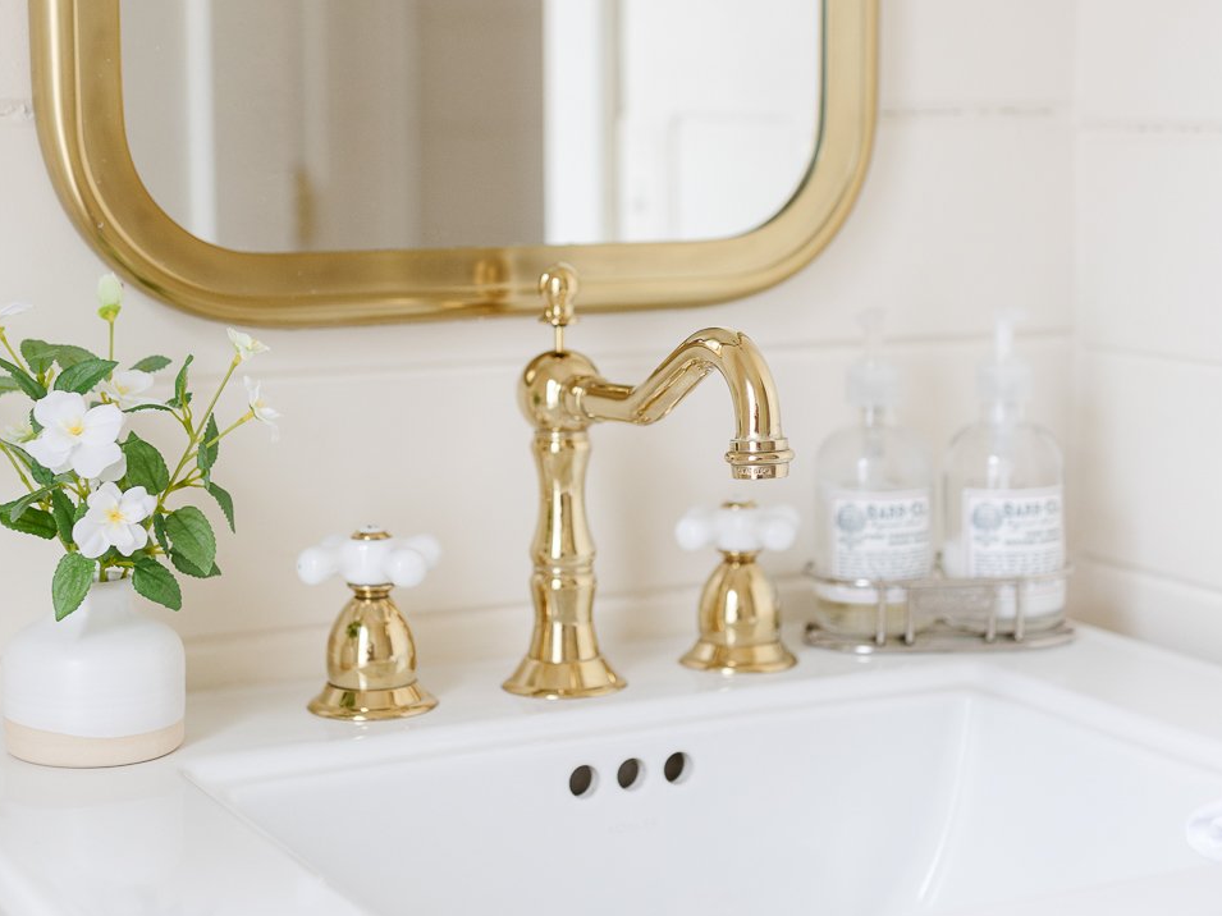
From where this photo was taken, how far away is the wire bottle holder @ (946, 613)?
Answer: 1.68 metres.
How far back from the lens is the clear glass soap bottle @ (870, 500)?
Answer: 1.67 metres.
Based on this photo, what's the distance between the clear glass soap bottle @ (870, 500) and the wire bottle holder @ (946, 613)?
Answer: 0.07 metres.
Can you estimate how far the white ceramic vase @ (96, 685) is from the sink bowl @ (724, 827)?
Answer: 0.32 metres.
How far away does the soap dispenser bottle @ (1006, 495) sit from the point where this was shot?
Answer: 1.68 metres.
Camera distance of the sink bowl @ (724, 827)?
Answer: 1.60 metres.
Along the viewing direction, how far away is the white ceramic vase @ (96, 685)?
Answer: 1.47 metres.
